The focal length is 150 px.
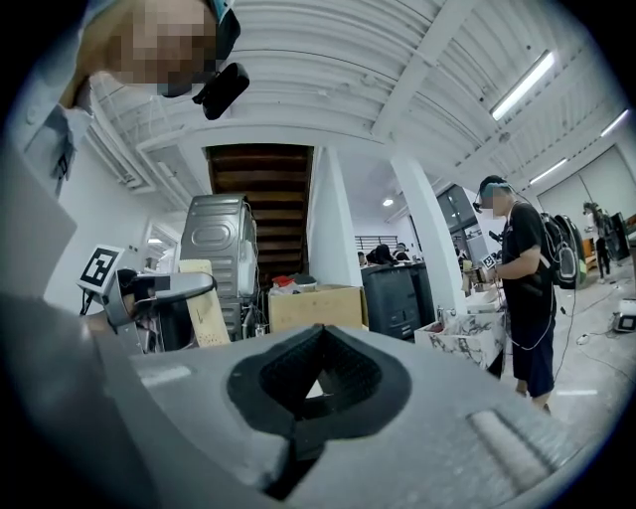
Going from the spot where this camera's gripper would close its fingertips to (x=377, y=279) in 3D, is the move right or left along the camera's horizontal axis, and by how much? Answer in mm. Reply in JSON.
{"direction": "right", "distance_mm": 502}

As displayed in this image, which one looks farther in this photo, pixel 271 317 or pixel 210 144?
pixel 210 144

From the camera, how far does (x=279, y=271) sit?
286.6cm

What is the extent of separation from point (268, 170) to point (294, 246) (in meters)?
1.302

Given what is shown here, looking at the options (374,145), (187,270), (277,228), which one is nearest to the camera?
(187,270)

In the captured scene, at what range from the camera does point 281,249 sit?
2537 mm

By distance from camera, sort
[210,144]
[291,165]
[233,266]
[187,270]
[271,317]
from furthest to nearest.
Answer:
[291,165] → [210,144] → [233,266] → [271,317] → [187,270]

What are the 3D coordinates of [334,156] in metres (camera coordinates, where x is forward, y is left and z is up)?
(1.510, -0.148, 1.027)

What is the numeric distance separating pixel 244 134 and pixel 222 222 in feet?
3.248

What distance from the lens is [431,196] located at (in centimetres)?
134.6

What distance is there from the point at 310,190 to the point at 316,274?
134.7cm

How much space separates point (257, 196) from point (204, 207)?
96.7 cm

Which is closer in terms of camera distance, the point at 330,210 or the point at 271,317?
the point at 271,317

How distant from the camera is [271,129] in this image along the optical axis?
4.094ft

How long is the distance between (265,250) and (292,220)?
0.732 metres

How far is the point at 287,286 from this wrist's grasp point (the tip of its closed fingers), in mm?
977

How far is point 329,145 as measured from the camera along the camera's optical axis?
1.524 meters

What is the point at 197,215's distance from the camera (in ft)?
3.301

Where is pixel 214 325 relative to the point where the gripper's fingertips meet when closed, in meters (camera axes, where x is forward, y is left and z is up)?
(0.046, 0.128, -0.045)

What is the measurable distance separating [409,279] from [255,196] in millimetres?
2158

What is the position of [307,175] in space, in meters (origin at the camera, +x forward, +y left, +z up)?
(1.881, 0.182, 0.981)

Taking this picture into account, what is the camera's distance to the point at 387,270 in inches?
51.11

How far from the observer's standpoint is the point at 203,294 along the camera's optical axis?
0.162 m

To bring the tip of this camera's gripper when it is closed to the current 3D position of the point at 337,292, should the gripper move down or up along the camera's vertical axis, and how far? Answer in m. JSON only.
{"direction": "down", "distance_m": 0.199}

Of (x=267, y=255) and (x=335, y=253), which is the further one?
(x=267, y=255)

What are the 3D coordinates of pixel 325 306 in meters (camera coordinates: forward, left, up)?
(0.789, -0.024, -0.321)

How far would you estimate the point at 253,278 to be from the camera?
1234 millimetres
